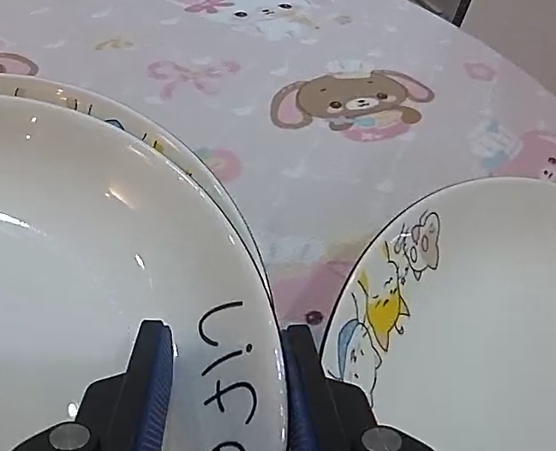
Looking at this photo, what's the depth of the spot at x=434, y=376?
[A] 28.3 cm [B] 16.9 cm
B
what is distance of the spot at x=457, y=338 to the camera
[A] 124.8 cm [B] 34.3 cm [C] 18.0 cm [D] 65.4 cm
C
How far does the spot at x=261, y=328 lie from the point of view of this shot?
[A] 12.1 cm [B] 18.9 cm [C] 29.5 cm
A
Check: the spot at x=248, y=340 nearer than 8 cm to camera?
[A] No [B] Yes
A
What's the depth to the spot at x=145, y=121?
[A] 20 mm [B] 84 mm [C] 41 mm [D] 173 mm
D
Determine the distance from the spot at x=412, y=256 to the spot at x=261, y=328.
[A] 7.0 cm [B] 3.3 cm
A
